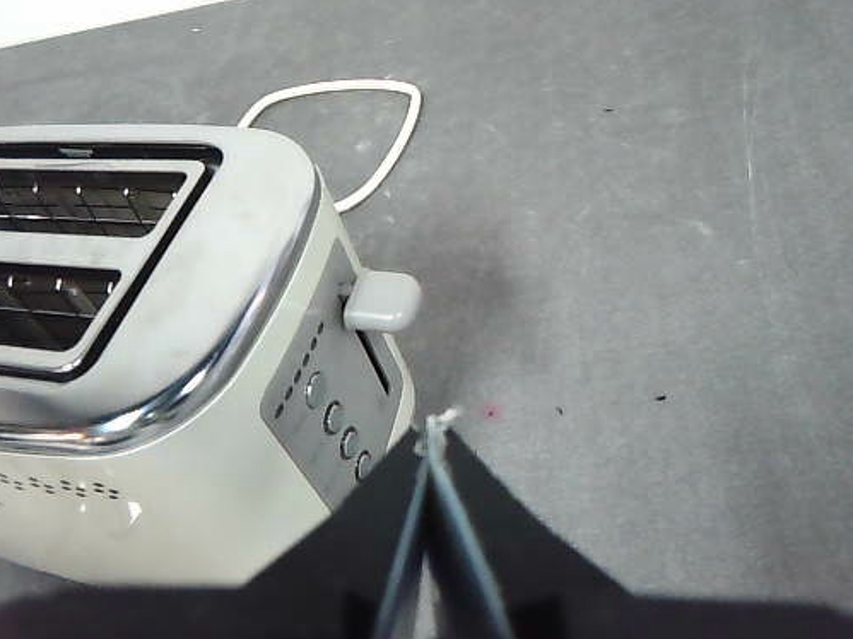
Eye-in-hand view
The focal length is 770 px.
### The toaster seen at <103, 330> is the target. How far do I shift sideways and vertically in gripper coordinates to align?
11.4 centimeters to the left, 3.4 centimeters down

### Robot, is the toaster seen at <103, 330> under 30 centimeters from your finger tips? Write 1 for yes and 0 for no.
1

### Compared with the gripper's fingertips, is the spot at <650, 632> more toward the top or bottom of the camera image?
bottom

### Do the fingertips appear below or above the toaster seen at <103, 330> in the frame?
below

